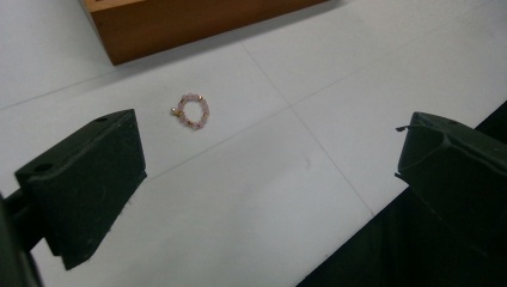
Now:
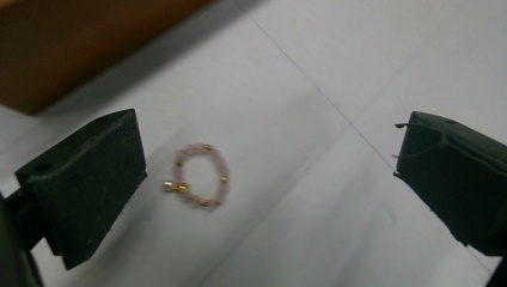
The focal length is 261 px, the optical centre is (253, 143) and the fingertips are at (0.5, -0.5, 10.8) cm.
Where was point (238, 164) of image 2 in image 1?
[215, 111]
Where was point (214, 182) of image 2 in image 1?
[200, 115]
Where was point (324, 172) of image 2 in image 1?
[267, 127]
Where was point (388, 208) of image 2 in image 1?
[305, 156]
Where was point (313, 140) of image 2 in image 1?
[264, 109]
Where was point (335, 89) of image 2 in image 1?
[284, 86]
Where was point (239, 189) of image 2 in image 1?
[212, 123]
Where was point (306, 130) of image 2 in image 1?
[261, 103]
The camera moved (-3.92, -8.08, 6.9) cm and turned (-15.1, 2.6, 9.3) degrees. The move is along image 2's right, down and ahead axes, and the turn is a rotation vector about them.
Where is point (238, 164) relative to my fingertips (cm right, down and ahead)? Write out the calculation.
In image 1: (215, 111)
Lens distortion: small
Corrected for the turn = (215, 111) rotated by (15.1, -2.6, -9.3) degrees = (189, 45)
Shift in y = 45 − 164 = -119 px
Pixels from centre = 45 − 143 = -98 px
Depth = (focal length × move down − pixels from centre × move ahead) ÷ shift = (261 × (-8.08) − (-98) × 6.9) ÷ (-119) = (-2108.88 − (-676.2)) ÷ (-119) = -1432.68 ÷ (-119) = 12.0 cm
Right of the camera = (x − centre x) × depth ÷ focal length = (238 − 253) × 12.0 ÷ 261 = -0.7 cm
Down from the camera = (y − centre y) × depth ÷ focal length = (164 − 143) × 12.0 ÷ 261 = 1.0 cm
From the fingertips = (right, down, depth) − fingertips = (-0.7, 1.0, 12.0) − (0.5, -0.5, 10.8) = (-1.2, 1.5, 1.2) cm
Is that point where the fingertips would close? maybe
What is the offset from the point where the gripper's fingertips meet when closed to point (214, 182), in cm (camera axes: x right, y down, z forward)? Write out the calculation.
In image 1: (200, 115)
Lens distortion: small
Corrected for the turn = (200, 115) rotated by (15.1, -2.6, -9.3) degrees = (174, 52)
Shift in y = 52 − 182 = -130 px
Pixels from centre = 52 − 143 = -91 px
Depth = (focal length × move down − pixels from centre × move ahead) ÷ shift = (261 × (-8.08) − (-91) × 6.9) ÷ (-130) = (-2108.88 − (-627.9)) ÷ (-130) = -1480.98 ÷ (-130) = 11.4 cm
Right of the camera = (x − centre x) × depth ÷ focal length = (214 − 253) × 11.4 ÷ 261 = -1.7 cm
Down from the camera = (y − centre y) × depth ÷ focal length = (182 − 143) × 11.4 ÷ 261 = 1.7 cm
From the fingertips = (right, down, depth) − fingertips = (-1.7, 1.7, 11.4) − (0.5, -0.5, 10.8) = (-2.2, 2.2, 0.6) cm
Is that point where the fingertips would close? no
